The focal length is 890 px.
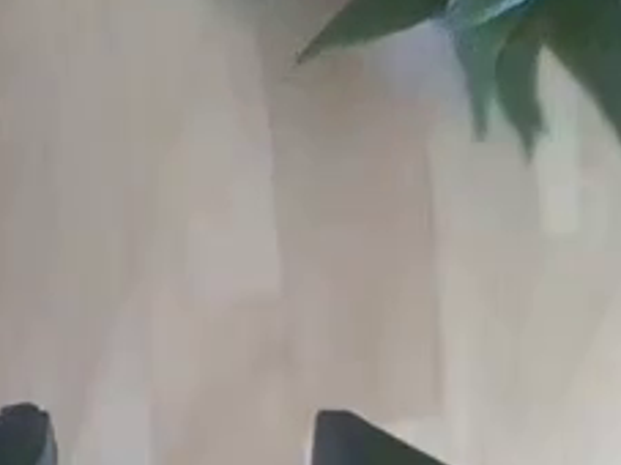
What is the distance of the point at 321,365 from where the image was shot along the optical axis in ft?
0.953

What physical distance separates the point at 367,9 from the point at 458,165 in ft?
0.312

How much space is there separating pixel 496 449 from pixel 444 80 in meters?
0.119

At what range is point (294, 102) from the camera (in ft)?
0.934

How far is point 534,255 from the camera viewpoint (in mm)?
304

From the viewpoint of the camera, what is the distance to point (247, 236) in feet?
0.930

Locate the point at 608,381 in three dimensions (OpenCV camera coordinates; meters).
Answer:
(0.093, 0.049, 0.312)

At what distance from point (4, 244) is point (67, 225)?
2.1 centimetres

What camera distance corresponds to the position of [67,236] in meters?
0.271

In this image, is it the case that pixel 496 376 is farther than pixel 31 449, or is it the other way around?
pixel 496 376

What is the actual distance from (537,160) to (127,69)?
0.427 ft

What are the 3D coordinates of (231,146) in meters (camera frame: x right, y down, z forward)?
(-0.026, -0.026, 0.281)

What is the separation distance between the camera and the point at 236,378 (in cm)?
28.5

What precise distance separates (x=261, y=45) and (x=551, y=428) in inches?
6.07

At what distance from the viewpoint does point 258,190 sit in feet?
0.930

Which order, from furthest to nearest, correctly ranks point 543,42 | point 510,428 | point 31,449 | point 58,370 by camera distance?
point 510,428
point 58,370
point 543,42
point 31,449

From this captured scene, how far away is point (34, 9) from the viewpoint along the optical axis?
0.265 m

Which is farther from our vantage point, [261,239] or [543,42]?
[261,239]

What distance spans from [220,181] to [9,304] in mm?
76

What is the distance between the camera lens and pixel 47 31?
0.267 meters

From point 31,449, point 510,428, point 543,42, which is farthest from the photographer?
point 510,428

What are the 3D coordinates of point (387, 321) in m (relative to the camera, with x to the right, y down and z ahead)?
(0.023, 0.029, 0.295)
